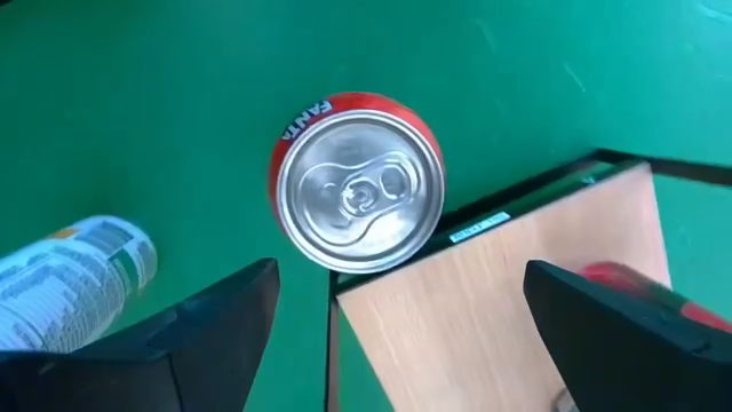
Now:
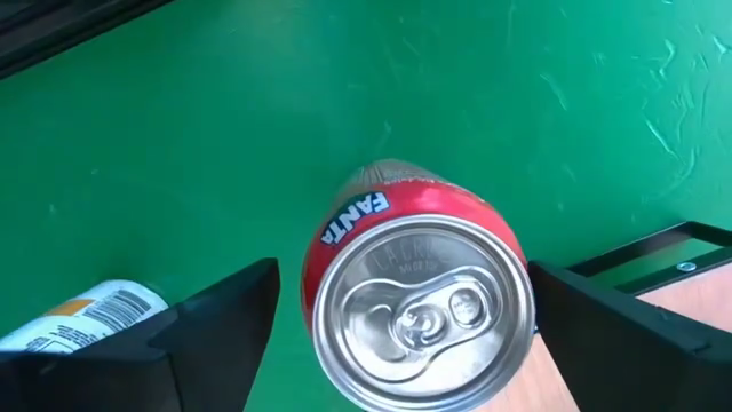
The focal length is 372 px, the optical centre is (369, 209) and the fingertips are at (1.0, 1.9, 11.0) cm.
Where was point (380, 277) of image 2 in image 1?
[328, 162]
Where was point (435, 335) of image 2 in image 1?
[370, 205]
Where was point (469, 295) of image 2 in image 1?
[394, 173]
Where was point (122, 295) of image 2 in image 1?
[107, 226]
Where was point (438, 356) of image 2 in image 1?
[374, 222]
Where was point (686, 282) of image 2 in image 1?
[587, 192]
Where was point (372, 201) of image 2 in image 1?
[319, 107]
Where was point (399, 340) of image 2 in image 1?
[344, 210]
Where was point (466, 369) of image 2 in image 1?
[395, 233]
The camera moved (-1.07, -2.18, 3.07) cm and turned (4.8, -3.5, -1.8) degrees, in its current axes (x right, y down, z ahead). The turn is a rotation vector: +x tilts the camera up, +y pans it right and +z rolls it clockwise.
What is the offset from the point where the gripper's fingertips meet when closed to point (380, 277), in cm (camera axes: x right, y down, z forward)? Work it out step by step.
Same point in image 1: (328, 162)
Lens distortion: small
Corrected for the turn = (328, 162) rotated by (-4.8, 3.5, 1.8) degrees = (352, 193)
Shift in y = 193 − 277 = -84 px
Pixels from centre = 193 − 209 = -16 px
Depth = (focal length × move down − pixels from centre × move ahead) / shift = (372 × (-2.18) − (-16) × 3.07) / (-84) = (-810.96 − (-49.12)) / (-84) = -761.84 / (-84) = 9.1 cm
Right of the camera = (x − centre x) × depth / focal length = (380 − 369) × 9.1 / 372 = 0.3 cm
Down from the camera = (y − centre y) × depth / focal length = (277 − 209) × 9.1 / 372 = 1.7 cm
From the fingertips = (right, down, depth) − fingertips = (0.3, 1.7, 9.1) − (1.0, 1.9, 11.0) = (-0.7, -0.2, -1.9) cm
Between the fingers? yes
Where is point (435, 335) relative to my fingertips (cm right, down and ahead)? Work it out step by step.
Same point in image 1: (370, 205)
Lens distortion: small
Corrected for the turn = (370, 205) rotated by (-4.8, 3.5, 1.8) degrees = (392, 237)
Shift in y = 237 − 335 = -98 px
Pixels from centre = 237 − 209 = 28 px
Depth = (focal length × move down − pixels from centre × move ahead) / shift = (372 × (-2.18) − 28 × 3.07) / (-98) = (-810.96 − 85.96) / (-98) = -896.92 / (-98) = 9.2 cm
Right of the camera = (x − centre x) × depth / focal length = (435 − 369) × 9.2 / 372 = 1.6 cm
Down from the camera = (y − centre y) × depth / focal length = (335 − 209) × 9.2 / 372 = 3.1 cm
From the fingertips = (right, down, depth) − fingertips = (1.6, 3.1, 9.2) − (1.0, 1.9, 11.0) = (0.6, 1.2, -1.8) cm
Between the fingers? yes
